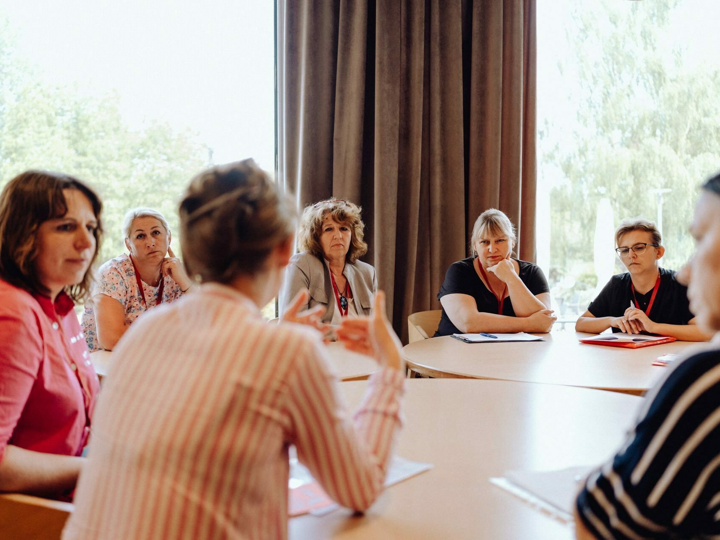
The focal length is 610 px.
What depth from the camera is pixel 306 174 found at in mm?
3777

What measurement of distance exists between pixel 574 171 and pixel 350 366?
2.88m

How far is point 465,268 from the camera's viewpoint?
3.26 meters

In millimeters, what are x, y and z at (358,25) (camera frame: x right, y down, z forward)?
(-11, -1474, 3714)

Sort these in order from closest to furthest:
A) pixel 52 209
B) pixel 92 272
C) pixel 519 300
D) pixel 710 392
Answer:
1. pixel 710 392
2. pixel 52 209
3. pixel 92 272
4. pixel 519 300

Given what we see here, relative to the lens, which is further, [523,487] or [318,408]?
[523,487]

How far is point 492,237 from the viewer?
3.20 m

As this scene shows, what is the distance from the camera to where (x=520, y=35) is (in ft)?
13.2

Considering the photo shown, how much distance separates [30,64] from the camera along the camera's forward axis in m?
3.48

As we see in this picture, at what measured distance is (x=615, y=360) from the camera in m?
2.27

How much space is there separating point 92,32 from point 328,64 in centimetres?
141

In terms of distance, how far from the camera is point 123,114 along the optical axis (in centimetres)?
364

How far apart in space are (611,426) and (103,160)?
318 cm

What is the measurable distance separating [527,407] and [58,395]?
1.12m

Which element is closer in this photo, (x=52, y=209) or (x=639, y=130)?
(x=52, y=209)

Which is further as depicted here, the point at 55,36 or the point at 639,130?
the point at 639,130

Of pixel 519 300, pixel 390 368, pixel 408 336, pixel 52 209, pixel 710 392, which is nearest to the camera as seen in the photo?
pixel 710 392

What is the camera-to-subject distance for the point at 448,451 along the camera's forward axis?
1287 mm

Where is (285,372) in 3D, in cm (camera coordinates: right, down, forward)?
(-9, 13, 75)

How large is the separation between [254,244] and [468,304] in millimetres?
2333

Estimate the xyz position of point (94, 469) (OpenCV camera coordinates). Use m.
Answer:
(-0.35, 0.26, 0.80)

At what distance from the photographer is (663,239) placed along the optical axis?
176 inches

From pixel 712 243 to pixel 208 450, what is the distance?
680 millimetres
